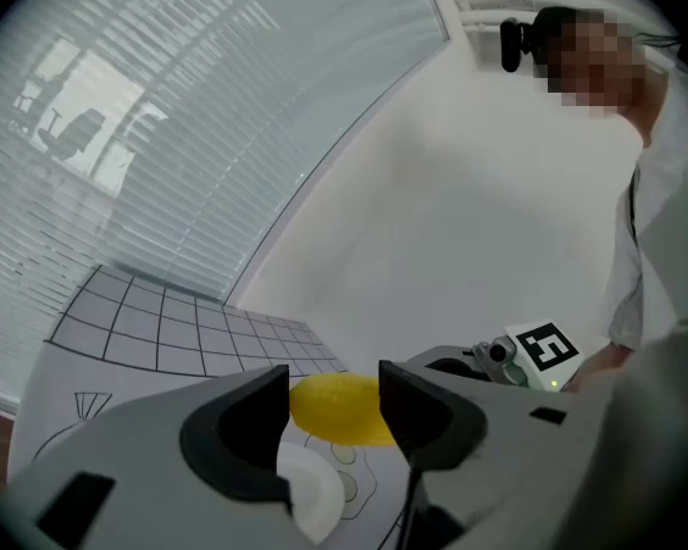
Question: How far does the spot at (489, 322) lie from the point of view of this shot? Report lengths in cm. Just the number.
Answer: 37.6

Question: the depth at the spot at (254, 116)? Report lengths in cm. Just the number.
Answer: 28.1

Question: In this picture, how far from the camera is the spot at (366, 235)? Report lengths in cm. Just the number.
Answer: 65.1

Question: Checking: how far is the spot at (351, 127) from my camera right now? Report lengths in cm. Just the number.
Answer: 43.2

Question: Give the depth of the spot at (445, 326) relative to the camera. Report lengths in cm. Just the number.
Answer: 42.5

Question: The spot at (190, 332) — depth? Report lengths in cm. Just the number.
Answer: 23.9

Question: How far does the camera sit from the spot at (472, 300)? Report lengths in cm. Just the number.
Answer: 41.5

